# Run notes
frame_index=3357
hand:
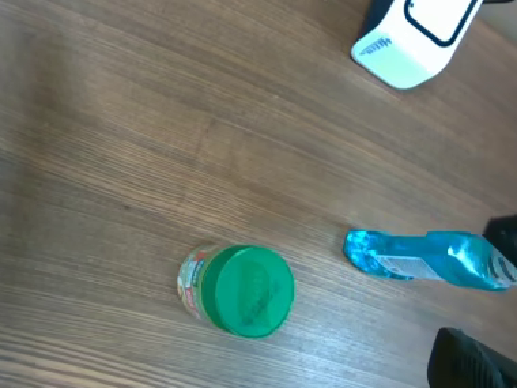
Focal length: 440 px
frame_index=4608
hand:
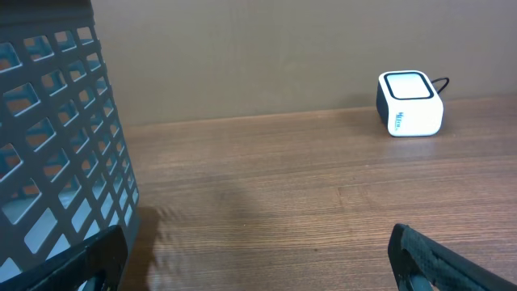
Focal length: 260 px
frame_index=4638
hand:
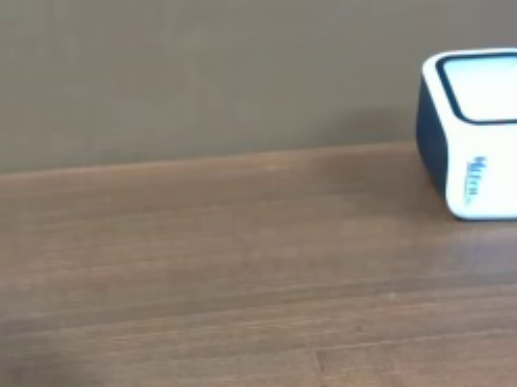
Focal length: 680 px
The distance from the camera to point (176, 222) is 51.6 cm.
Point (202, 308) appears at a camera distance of 41.9 cm.
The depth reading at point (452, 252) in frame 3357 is 34.4 cm.
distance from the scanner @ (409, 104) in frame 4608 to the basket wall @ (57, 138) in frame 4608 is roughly 49.0 cm
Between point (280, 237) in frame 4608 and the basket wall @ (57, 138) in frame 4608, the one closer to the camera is the basket wall @ (57, 138) in frame 4608.
